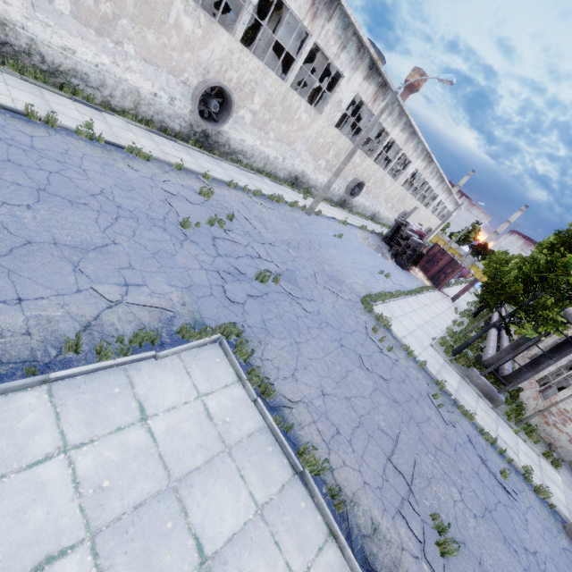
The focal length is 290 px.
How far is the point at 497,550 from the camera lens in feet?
22.1

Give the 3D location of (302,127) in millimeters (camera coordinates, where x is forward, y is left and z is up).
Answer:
(19906, -1151, 11042)

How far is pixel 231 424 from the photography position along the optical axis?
5.16 metres

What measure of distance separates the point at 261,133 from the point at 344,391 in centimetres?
1673

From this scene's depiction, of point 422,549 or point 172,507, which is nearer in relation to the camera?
point 172,507

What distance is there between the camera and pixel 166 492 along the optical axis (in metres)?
3.88

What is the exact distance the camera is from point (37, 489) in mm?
3221

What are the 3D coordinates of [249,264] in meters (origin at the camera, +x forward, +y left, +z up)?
(9.88, 1.25, 0.73)

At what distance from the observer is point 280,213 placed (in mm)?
16453

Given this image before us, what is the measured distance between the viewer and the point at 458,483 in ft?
25.3

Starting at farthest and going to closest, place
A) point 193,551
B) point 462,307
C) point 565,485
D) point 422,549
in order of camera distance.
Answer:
point 462,307
point 565,485
point 422,549
point 193,551

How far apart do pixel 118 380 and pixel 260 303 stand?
4.51m

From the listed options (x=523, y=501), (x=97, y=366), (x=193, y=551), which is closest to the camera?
(x=193, y=551)

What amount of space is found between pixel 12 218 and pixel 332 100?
66.1 feet

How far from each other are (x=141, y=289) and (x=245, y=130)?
14.8 metres

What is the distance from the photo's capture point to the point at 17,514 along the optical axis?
9.86 ft

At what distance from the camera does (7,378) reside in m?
3.78

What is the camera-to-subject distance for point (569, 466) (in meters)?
13.8

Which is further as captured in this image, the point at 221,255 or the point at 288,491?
the point at 221,255

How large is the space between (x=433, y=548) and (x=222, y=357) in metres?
5.71

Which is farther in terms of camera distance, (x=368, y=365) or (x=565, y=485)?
(x=565, y=485)

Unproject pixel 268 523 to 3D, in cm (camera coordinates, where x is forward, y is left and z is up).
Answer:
(433, 26, -359)

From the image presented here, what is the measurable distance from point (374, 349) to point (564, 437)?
12.0 m
